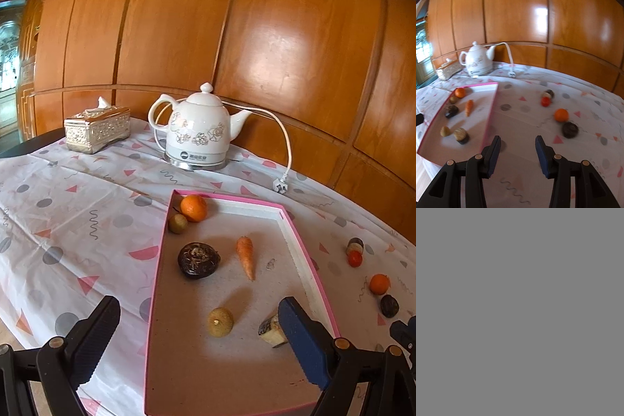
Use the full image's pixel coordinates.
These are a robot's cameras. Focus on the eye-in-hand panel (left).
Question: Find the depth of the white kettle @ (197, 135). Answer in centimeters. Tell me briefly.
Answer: The distance from the camera to the white kettle @ (197, 135) is 40.3 cm.

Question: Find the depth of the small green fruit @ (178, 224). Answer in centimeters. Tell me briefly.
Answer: The distance from the camera to the small green fruit @ (178, 224) is 27.7 cm.

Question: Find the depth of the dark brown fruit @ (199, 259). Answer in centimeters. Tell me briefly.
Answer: The distance from the camera to the dark brown fruit @ (199, 259) is 22.9 cm.

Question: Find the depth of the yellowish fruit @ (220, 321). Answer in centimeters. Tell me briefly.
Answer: The distance from the camera to the yellowish fruit @ (220, 321) is 17.9 cm.

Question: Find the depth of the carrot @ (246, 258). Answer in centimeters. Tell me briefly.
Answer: The distance from the camera to the carrot @ (246, 258) is 25.7 cm.

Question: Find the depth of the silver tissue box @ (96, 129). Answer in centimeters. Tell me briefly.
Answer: The distance from the camera to the silver tissue box @ (96, 129) is 44.3 cm.

